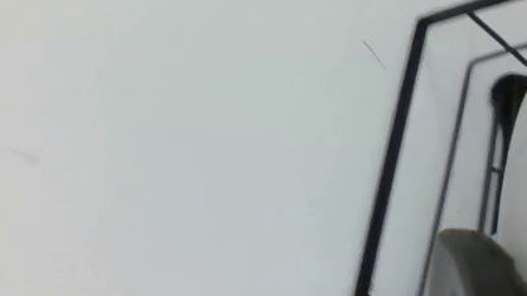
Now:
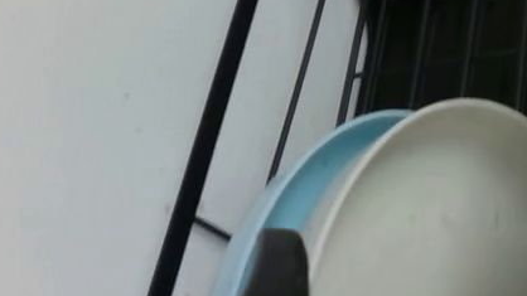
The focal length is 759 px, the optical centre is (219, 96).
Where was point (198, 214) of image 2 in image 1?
[370, 294]
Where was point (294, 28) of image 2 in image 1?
[438, 136]
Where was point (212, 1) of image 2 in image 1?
[372, 123]
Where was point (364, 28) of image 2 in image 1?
[499, 128]
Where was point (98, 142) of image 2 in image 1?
[294, 242]
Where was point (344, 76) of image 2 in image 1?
[484, 172]
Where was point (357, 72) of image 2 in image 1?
[495, 167]
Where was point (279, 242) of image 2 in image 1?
on the gripper
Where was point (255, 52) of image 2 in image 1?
[407, 159]
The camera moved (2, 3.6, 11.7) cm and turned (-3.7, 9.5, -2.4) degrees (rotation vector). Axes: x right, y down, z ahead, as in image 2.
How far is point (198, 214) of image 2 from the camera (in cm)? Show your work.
In image 1: (370, 294)
Lens distortion: small
Corrected for the turn = (370, 294) rotated by (3.7, -9.5, 2.4) degrees = (234, 243)
Parallax in x = 234 - 198 = 36 px
Pixels from centre = 234 - 219 = 15 px
Depth = (focal length * move right - pixels from centre * move ahead) / parallax = (759 * 2 - 15 * 11.7) / 36 = (1518 - 175.5) / 36 = 1342.5 / 36 = 37.3 cm
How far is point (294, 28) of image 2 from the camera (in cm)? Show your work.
In image 1: (438, 136)
Lens distortion: small
Corrected for the turn = (438, 136) rotated by (3.7, -9.5, 2.4) degrees = (306, 93)
Parallax in y = 93 - 28 = 65 px
Pixels from centre = 93 - 96 = -3 px
Depth = (focal length * move down - pixels from centre * move ahead) / parallax = (759 * 3.6 - (-3) * 11.7) / 65 = (2732.4 - (-35.1)) / 65 = 2767.5 / 65 = 42.6 cm
